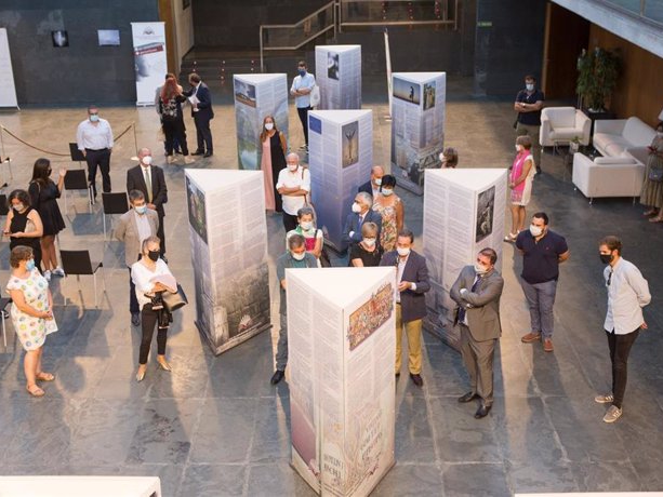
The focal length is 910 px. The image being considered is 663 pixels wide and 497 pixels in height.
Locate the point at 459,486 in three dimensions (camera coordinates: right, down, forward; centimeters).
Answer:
(107, 199, 765)

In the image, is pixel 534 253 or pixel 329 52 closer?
pixel 534 253

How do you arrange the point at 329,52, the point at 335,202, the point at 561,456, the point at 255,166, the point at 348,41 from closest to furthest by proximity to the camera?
the point at 561,456, the point at 335,202, the point at 255,166, the point at 329,52, the point at 348,41

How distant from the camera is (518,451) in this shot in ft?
26.6

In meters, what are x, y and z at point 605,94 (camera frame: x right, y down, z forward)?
(5.32, -3.00, 17.83)

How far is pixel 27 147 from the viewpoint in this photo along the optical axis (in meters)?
18.4

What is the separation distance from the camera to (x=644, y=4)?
36.8 feet

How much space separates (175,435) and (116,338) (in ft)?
7.19

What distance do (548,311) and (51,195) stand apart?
239 inches

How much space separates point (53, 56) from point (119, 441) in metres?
16.3

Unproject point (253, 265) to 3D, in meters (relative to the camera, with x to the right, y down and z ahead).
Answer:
(-0.84, 0.18, 9.82)

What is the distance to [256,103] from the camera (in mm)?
14691

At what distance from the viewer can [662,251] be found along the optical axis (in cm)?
1241

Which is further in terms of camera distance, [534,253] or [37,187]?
[37,187]

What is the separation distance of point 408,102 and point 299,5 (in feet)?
44.2

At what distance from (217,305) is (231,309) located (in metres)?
0.19

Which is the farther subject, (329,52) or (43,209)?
(329,52)

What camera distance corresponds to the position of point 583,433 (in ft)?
27.4

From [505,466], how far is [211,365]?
3.32 m

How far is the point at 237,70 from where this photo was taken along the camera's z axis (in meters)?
24.5

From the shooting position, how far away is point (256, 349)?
9929 millimetres

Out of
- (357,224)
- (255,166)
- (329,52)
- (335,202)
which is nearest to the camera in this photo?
(357,224)

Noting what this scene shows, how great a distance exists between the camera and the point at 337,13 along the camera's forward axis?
78.6 feet
